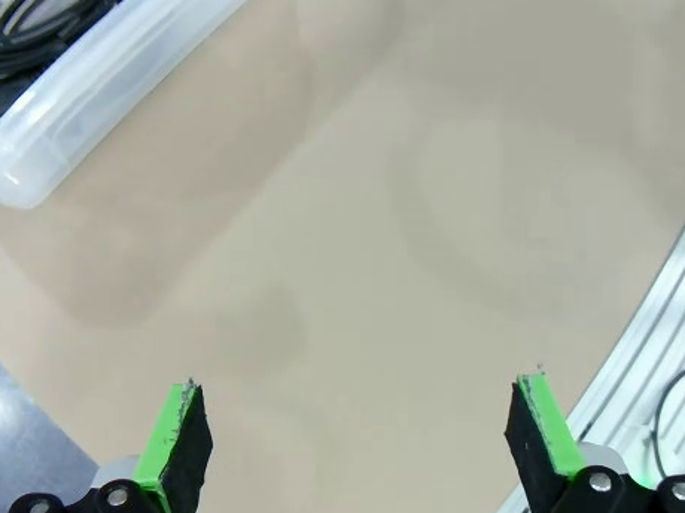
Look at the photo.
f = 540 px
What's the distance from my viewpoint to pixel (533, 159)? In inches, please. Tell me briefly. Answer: Along the camera's viewing axis, pixel (533, 159) is 14.9 in out.
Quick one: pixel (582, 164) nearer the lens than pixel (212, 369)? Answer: No
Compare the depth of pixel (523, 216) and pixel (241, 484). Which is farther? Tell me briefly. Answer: Of pixel (523, 216) and pixel (241, 484), the more distant from the viewpoint is pixel (523, 216).
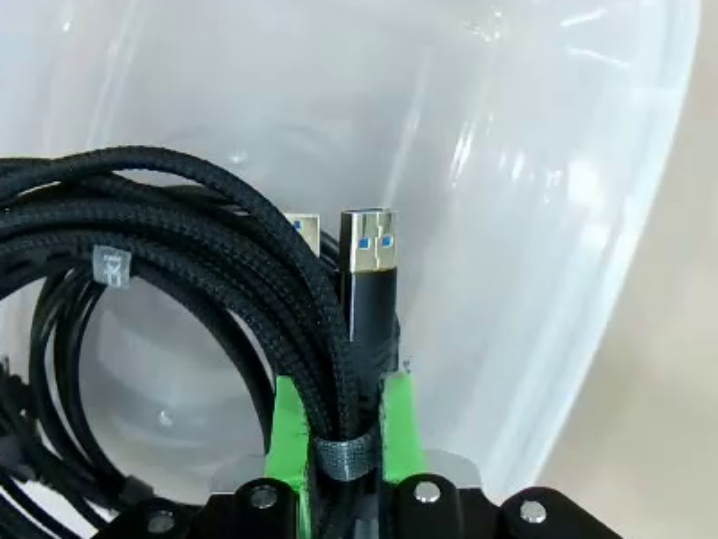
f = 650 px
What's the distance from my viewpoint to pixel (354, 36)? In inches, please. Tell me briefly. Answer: Along the camera's viewing axis, pixel (354, 36) is 9.1 in out.
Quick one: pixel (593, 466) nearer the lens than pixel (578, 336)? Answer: No
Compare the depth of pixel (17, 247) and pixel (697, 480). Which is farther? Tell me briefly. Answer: Of pixel (17, 247) and pixel (697, 480), the more distant from the viewpoint is pixel (697, 480).
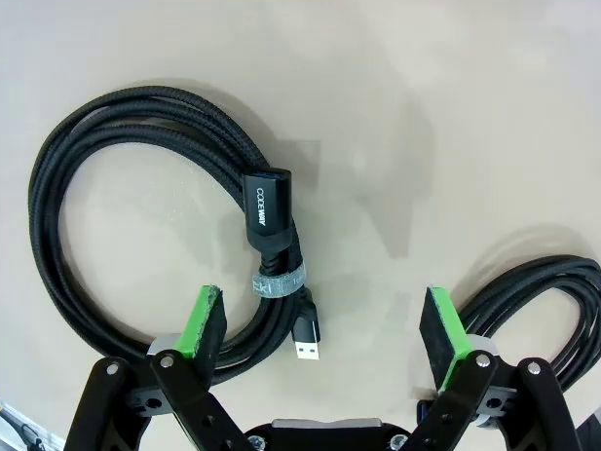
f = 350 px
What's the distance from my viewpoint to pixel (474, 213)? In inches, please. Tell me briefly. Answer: Along the camera's viewing axis, pixel (474, 213) is 6.0 in out.
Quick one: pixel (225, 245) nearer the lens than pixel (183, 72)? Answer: No
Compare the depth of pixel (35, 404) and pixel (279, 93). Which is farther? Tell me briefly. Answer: Of pixel (35, 404) and pixel (279, 93), the more distant from the viewpoint is pixel (35, 404).
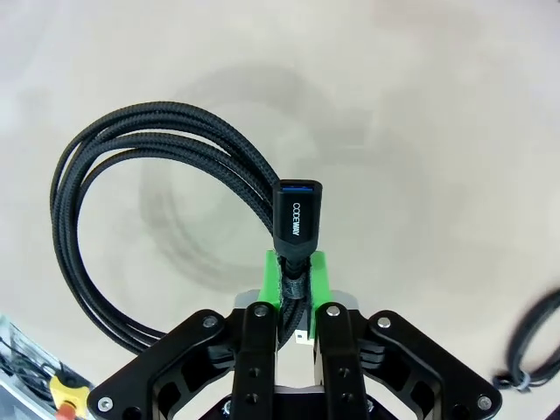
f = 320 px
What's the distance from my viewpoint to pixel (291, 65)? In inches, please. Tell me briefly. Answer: Along the camera's viewing axis, pixel (291, 65) is 7.4 in out.
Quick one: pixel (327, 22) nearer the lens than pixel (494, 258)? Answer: Yes
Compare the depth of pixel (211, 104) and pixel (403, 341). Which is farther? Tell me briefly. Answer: Of pixel (211, 104) and pixel (403, 341), the more distant from the viewpoint is pixel (211, 104).
